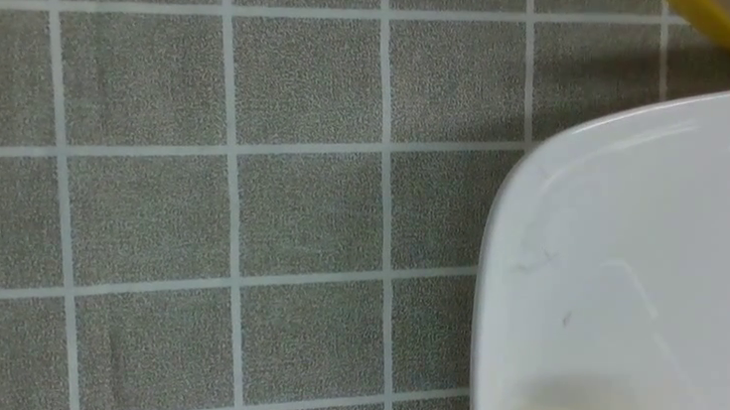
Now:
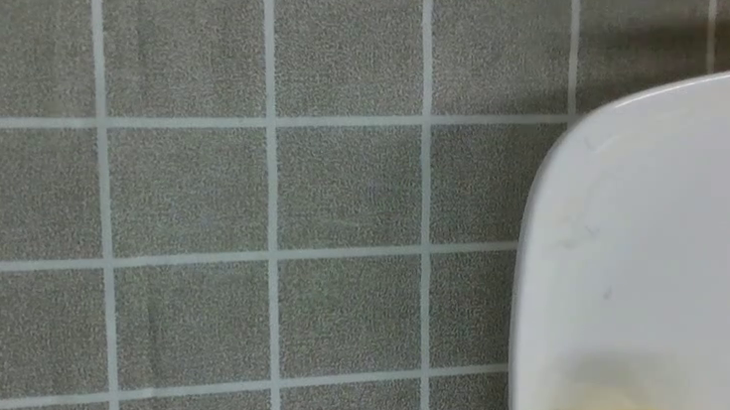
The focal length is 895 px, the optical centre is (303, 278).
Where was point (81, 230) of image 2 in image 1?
[42, 259]
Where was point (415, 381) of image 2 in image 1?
[379, 406]
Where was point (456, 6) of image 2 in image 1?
[413, 36]
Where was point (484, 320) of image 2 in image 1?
[446, 344]
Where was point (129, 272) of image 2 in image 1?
[90, 300]
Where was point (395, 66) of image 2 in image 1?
[355, 94]
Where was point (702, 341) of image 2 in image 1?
[660, 362]
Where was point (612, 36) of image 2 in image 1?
[566, 64]
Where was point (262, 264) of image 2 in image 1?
[225, 291]
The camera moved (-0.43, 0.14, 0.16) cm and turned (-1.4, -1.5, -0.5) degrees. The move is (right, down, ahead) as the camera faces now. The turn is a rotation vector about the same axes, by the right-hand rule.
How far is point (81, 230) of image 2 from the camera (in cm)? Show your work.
In image 1: (42, 259)
Lens distortion: small
Without the rotation = (42, 259) rotated by (1.4, 1.5, 0.5) degrees = (67, 235)
Parallax in x = 67 - 81 = -14 px
Pixels from centre = 67 - 303 = -236 px
Depth = (focal length * move right - pixels from centre * move ahead) / parallax = (895 * (-0.43) - (-236) * 0.16) / (-14) = (-384.85 - (-37.76)) / (-14) = -347.09 / (-14) = 24.8 cm
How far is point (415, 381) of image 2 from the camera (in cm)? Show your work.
In image 1: (379, 406)
Lens distortion: small
Without the rotation = (379, 406) rotated by (1.4, 1.5, 0.5) degrees = (401, 385)
Parallax in x = 401 - 415 = -14 px
Pixels from centre = 401 - 303 = 98 px
Depth = (focal length * move right - pixels from centre * move ahead) / parallax = (895 * (-0.43) - 98 * 0.16) / (-14) = (-384.85 - 15.68) / (-14) = -400.53 / (-14) = 28.6 cm
